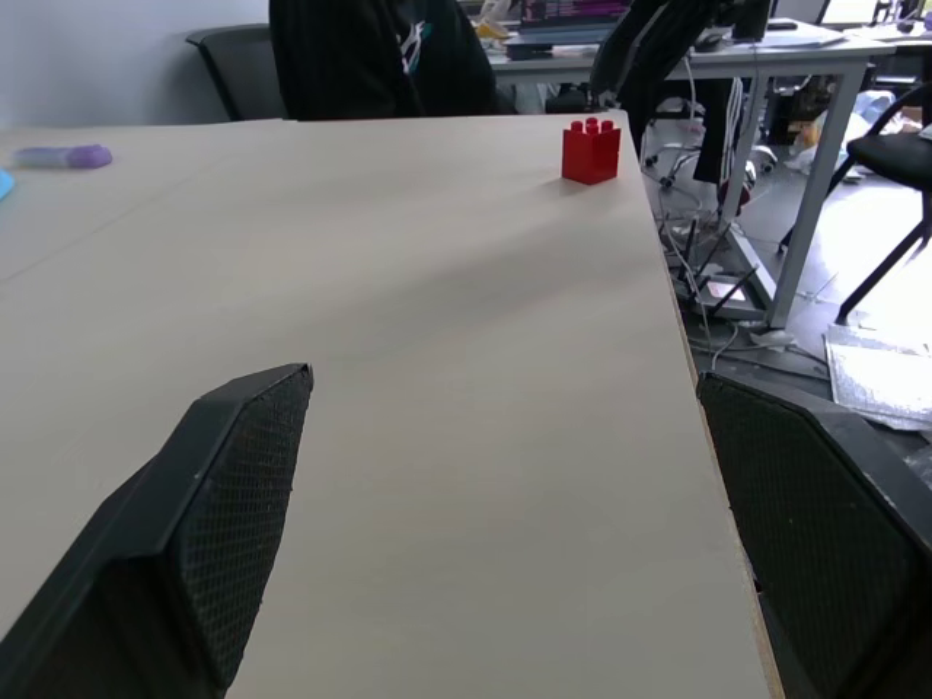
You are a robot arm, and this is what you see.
1. Before the grasp: does the red cube fit within a 10 cm grip aperture?
Yes.
2. Find the distance between the red cube and the camera. (in centimeters)
42.9
